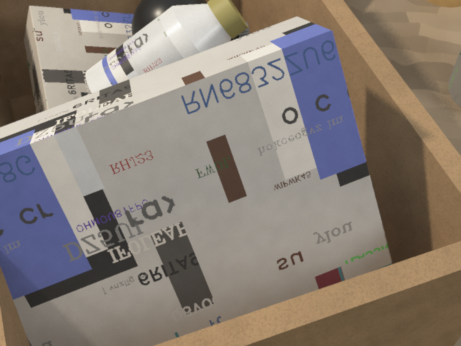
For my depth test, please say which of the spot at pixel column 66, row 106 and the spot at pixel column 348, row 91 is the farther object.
The spot at pixel column 348, row 91.
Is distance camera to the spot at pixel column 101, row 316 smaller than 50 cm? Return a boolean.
True
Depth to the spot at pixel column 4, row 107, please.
52.4 cm.
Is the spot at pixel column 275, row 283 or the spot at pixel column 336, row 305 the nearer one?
The spot at pixel column 336, row 305.
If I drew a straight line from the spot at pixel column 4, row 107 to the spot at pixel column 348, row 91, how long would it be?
29.2 cm.
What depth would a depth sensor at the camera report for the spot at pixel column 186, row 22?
40.4 cm.
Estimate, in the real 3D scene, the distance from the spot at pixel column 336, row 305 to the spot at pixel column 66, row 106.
17.7 cm.
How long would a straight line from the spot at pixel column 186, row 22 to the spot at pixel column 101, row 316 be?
19.4 cm.
